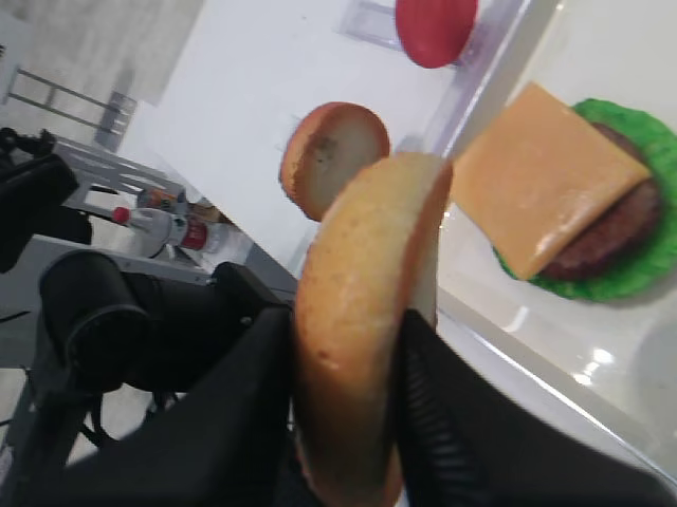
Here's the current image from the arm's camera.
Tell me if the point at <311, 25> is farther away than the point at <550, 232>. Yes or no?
yes

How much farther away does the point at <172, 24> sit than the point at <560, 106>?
224.1 centimeters

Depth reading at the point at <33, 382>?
41.0 centimeters

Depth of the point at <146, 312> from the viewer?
40.3 centimeters

